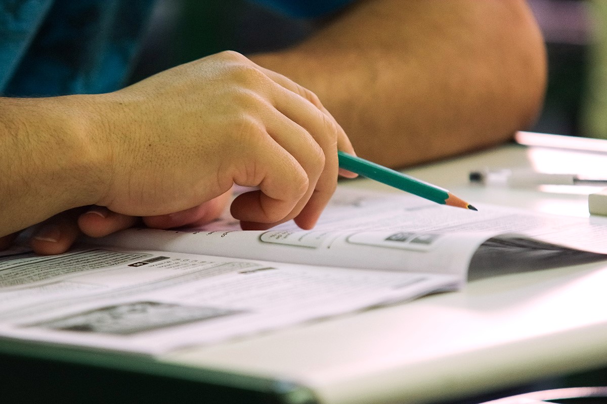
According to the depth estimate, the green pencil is 54.6 cm from the camera.
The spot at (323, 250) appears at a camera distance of 47.5 cm.
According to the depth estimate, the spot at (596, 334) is 39.4 cm from the camera.
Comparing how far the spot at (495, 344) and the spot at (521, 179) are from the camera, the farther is the spot at (521, 179).
